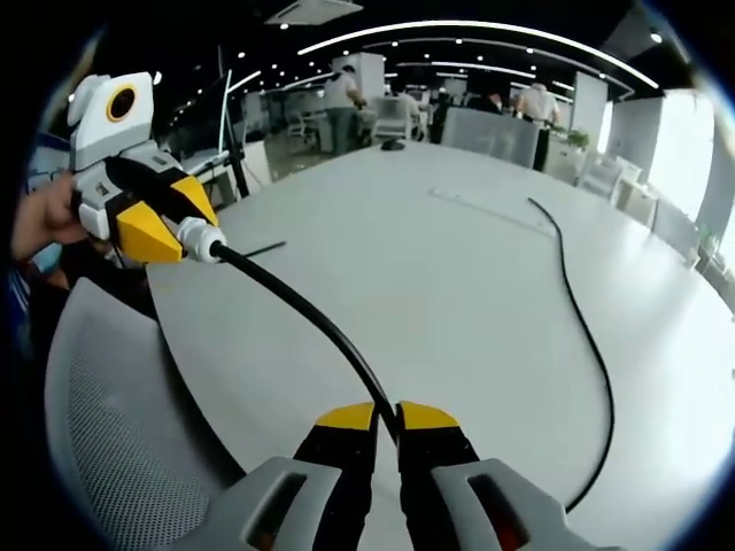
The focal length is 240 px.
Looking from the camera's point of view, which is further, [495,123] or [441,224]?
[495,123]

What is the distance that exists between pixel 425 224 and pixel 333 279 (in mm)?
202

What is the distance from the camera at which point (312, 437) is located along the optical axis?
0.07m

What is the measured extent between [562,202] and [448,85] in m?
4.07

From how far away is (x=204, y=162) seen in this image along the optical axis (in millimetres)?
440

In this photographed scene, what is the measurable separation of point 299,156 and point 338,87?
1497 mm

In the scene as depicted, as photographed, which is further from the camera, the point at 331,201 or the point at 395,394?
the point at 331,201

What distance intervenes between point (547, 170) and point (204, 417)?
3.36 m

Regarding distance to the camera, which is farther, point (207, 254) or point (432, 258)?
point (432, 258)

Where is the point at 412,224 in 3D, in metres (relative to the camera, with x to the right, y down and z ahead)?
(0.062, -0.108, 0.422)

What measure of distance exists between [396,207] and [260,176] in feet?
5.74

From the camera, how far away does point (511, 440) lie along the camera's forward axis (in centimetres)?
15.8

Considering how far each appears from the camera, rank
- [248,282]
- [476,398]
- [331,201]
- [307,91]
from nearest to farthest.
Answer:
[476,398]
[248,282]
[331,201]
[307,91]

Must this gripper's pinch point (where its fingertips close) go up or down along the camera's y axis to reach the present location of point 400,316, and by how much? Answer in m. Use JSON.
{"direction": "up", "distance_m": 0.027}

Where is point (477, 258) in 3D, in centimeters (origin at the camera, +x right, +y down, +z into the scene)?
(14.9, -3.9, 34.4)

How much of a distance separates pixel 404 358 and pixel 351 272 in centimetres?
14.7

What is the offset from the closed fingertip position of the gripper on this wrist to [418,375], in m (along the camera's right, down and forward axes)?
(0.034, 0.024, 0.091)

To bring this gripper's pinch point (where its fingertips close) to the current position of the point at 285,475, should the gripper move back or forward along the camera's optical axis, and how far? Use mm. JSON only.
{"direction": "back", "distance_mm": 79}

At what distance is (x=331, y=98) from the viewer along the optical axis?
258.1 cm

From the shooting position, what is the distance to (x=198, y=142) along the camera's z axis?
21.12 inches

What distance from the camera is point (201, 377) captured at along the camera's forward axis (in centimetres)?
20.8

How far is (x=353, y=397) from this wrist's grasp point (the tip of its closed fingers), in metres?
0.09

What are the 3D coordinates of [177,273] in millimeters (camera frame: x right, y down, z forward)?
(-384, -22, 348)

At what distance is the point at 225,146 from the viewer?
558mm

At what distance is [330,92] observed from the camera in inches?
98.85

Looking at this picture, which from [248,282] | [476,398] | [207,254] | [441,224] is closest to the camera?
[207,254]

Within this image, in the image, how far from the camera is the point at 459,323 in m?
0.26
